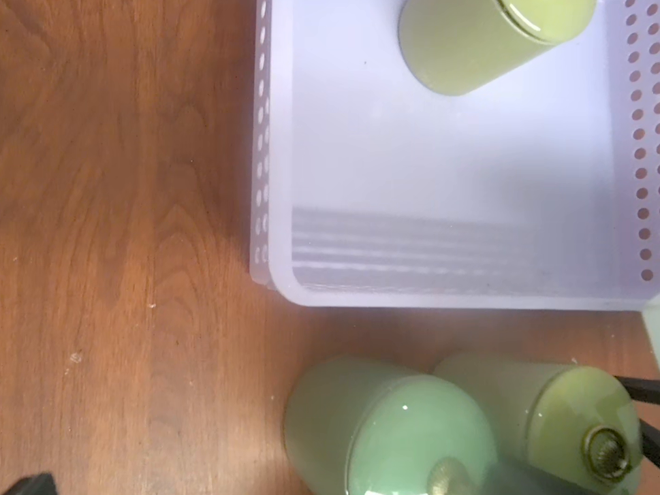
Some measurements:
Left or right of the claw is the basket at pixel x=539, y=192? right
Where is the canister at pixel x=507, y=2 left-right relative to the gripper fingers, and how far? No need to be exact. right 13 cm
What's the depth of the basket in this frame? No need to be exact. 35 cm
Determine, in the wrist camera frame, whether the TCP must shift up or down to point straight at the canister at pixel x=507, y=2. up
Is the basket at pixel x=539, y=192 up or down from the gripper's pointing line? down
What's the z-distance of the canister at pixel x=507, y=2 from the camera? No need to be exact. 25 cm
